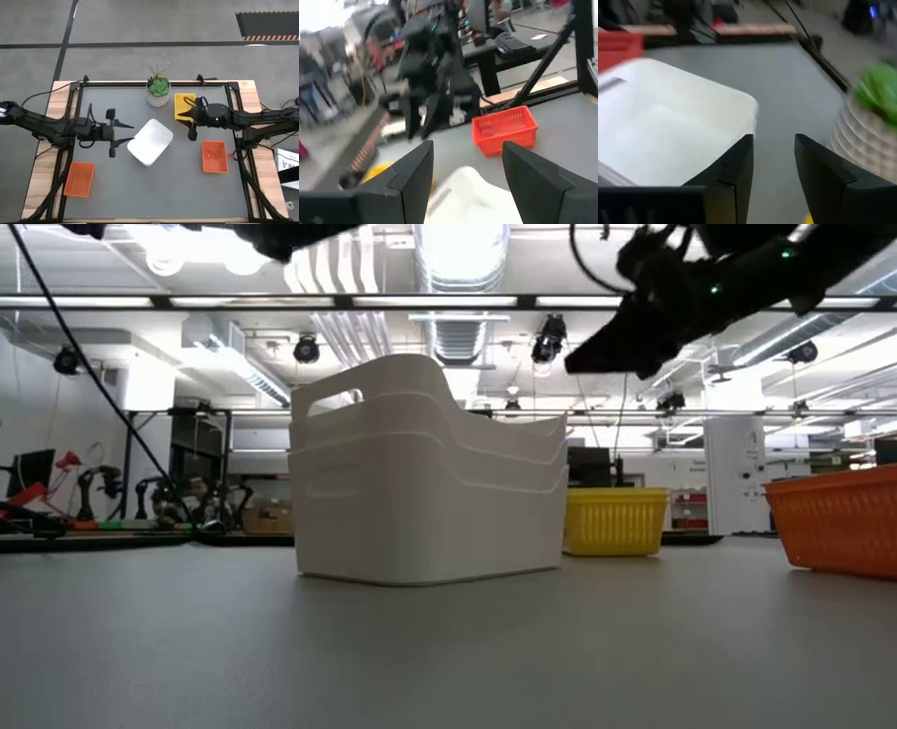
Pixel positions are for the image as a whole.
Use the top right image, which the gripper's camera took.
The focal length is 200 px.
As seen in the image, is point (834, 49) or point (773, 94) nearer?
point (773, 94)

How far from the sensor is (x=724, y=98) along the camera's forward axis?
260mm

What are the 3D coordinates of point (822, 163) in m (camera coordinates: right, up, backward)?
(0.026, -0.018, -0.071)

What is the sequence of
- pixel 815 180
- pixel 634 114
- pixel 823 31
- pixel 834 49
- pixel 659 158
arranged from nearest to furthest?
1. pixel 815 180
2. pixel 659 158
3. pixel 634 114
4. pixel 834 49
5. pixel 823 31

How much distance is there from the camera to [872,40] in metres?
2.82

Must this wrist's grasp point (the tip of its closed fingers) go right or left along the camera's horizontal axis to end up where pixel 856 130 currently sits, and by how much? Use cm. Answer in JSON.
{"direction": "right", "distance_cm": 11.9}

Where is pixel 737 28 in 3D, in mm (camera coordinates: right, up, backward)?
(-32, 282, -691)

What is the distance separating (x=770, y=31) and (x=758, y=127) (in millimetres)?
454

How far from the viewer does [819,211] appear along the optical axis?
0.07 m

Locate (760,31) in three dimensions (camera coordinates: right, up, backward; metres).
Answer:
(0.044, 0.275, -0.690)

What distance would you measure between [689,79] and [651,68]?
0.07 m

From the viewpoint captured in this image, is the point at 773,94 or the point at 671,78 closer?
the point at 671,78

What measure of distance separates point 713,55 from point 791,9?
3.45 meters

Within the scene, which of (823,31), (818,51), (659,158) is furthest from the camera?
(823,31)

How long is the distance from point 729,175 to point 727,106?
20.4cm

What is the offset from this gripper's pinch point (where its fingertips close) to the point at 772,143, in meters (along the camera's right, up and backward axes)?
(0.026, -0.035, -0.238)

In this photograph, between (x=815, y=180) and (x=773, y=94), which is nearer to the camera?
(x=815, y=180)

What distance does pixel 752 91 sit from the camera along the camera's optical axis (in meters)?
0.45

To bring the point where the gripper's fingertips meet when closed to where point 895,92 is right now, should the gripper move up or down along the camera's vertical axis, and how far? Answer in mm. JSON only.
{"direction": "up", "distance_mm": 40}

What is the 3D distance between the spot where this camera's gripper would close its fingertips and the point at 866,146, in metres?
0.19

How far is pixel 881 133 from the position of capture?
221mm

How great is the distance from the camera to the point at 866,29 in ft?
9.68

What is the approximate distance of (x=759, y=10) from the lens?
3502 millimetres

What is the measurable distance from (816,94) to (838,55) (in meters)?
2.26

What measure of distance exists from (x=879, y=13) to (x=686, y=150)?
3589 mm

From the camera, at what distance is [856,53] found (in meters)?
2.47

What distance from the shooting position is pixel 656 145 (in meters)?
0.29
